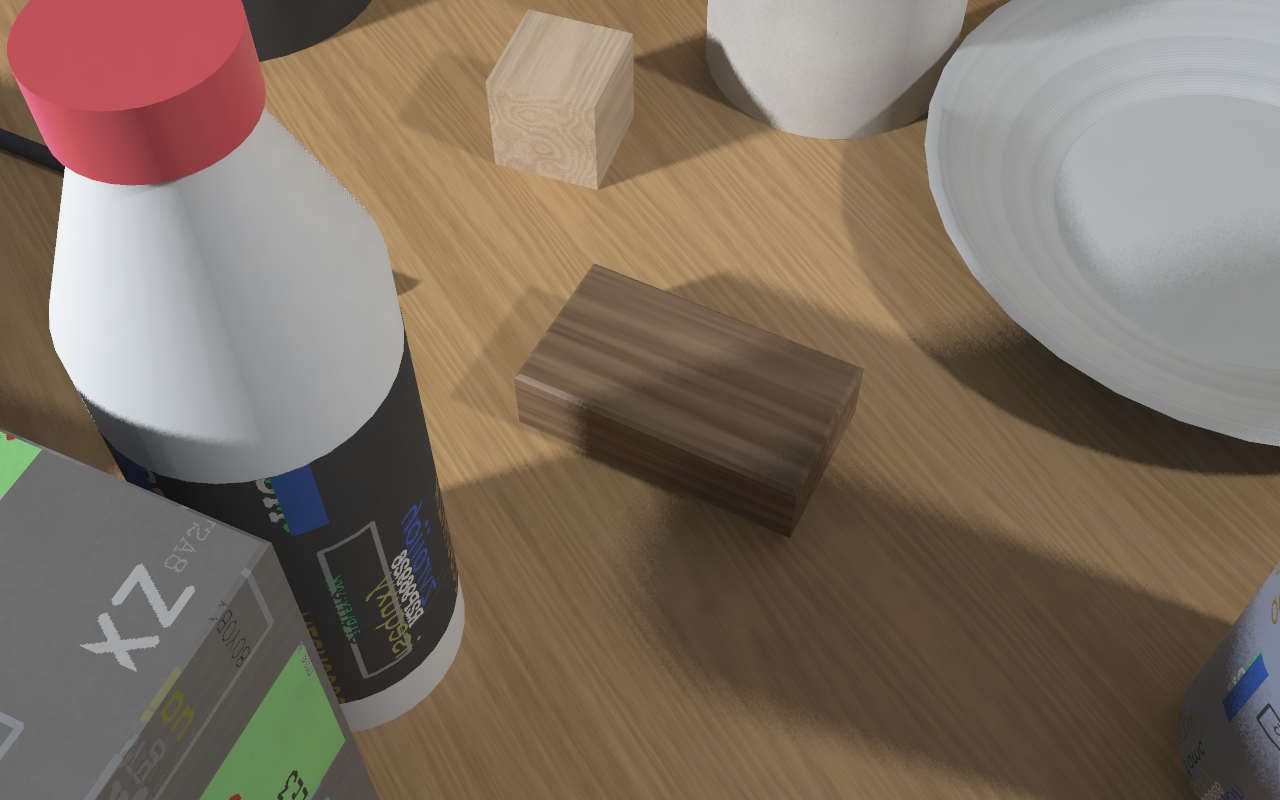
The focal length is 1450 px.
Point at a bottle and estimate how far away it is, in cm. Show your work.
Pixel: (242, 328)
Opposite edges: (78, 391), (402, 319)
Apparent size = sqrt((402 - 78)^2 + (391 - 319)^2) = 332 px
True size ≈ 5.0 cm
Depth = focal length * true size / apparent size = 1450 * 5.0 / 332 = 21.8 cm
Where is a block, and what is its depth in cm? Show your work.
Pixel: (561, 98)
Opposite edges: (540, 175), (579, 21)
Apparent size = sqrt((579 - 540)^2 + (175 - 21)^2) = 159 px
True size ≈ 4.3 cm
Depth = focal length * true size / apparent size = 1450 * 4.3 / 159 = 39.2 cm
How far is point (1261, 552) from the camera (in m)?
0.333
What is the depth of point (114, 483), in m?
0.199
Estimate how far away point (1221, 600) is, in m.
0.326
